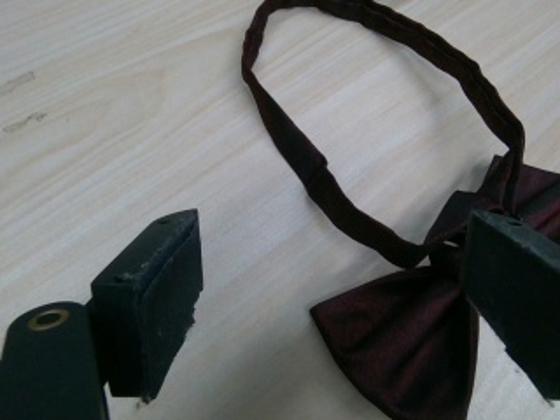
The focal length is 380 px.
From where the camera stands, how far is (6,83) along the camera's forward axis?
0.617 feet

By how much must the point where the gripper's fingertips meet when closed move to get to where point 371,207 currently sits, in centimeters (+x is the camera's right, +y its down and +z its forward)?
(2.4, -0.9, 4.8)

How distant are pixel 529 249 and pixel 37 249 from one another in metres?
0.165

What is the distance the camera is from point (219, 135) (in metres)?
0.176

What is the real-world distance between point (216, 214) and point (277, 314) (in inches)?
1.89

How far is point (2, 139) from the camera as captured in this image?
0.174 meters

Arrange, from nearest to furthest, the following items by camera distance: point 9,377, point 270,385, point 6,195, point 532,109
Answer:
point 9,377 → point 270,385 → point 6,195 → point 532,109

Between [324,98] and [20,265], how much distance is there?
5.81 inches

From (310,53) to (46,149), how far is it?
134mm

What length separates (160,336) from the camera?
0.076m

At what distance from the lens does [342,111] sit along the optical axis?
0.183 m

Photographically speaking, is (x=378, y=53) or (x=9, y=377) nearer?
(x=9, y=377)

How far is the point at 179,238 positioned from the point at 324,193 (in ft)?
0.279

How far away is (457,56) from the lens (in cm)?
17.4

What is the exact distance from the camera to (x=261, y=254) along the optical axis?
0.152m

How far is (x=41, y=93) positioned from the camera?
18.6 centimetres

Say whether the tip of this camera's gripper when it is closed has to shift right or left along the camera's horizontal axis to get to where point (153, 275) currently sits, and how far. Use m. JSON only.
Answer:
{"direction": "left", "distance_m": 0.039}

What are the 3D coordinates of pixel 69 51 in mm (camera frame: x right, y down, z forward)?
(-107, -80, 197)

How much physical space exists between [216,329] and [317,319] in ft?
0.122

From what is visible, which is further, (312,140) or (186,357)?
(312,140)

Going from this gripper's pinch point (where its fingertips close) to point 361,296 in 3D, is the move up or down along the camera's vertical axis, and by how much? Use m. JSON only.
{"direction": "down", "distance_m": 0.024}

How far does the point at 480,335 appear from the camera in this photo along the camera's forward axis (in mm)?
138

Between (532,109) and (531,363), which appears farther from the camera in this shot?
(532,109)

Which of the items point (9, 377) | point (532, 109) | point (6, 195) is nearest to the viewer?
point (9, 377)

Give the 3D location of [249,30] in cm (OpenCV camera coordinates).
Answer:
(-1.6, -9.4, 19.9)

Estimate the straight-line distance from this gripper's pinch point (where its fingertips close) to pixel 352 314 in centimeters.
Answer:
3.9

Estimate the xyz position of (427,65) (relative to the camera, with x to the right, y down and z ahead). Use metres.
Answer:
(0.079, -0.077, 0.197)
